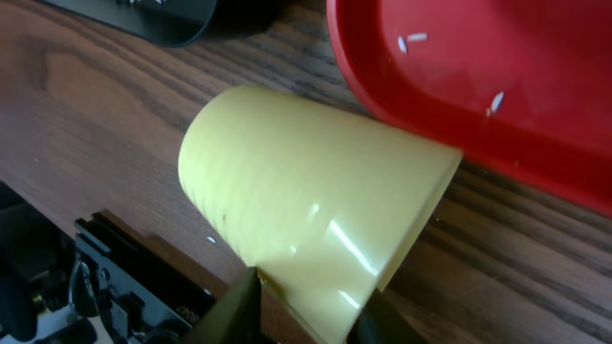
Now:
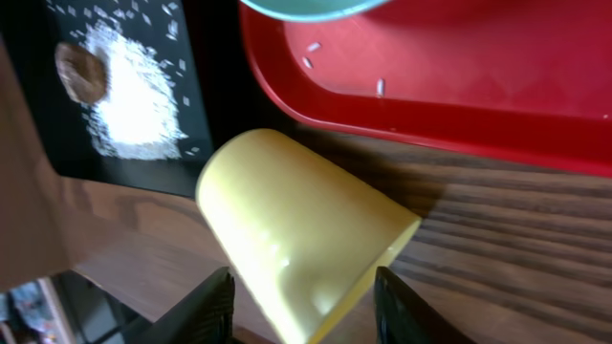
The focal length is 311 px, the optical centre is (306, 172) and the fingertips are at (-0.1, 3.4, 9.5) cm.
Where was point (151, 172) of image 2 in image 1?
[91, 9]
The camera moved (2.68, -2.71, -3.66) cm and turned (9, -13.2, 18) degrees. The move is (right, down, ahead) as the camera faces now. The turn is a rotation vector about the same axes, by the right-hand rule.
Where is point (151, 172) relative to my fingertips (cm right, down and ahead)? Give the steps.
In image 1: (91, 9)
Lens distortion: small
Without the rotation = (91, 9) rotated by (-9, 13.2, -18) degrees = (165, 132)
Parallax in y = 132 - 172 = -40 px
Pixels from centre = 132 - 172 = -40 px
Depth = (focal length · move down - pixels from centre · move ahead) / parallax = (311 · (-2.71) - (-40) · (-3.66)) / (-40) = (-842.81 - 146.4) / (-40) = -989.21 / (-40) = 24.7 cm
Right of the camera = (x - centre x) · depth / focal length = (151 - 306) · 24.7 / 311 = -12.3 cm
Down from the camera = (y - centre y) · depth / focal length = (172 - 172) · 24.7 / 311 = 0.0 cm
From the fingertips = (right, down, depth) - fingertips = (-12.3, 0.0, 24.7) - (-0.1, 3.4, 9.5) = (-12.2, -3.4, 15.2) cm
Between the fingers? no
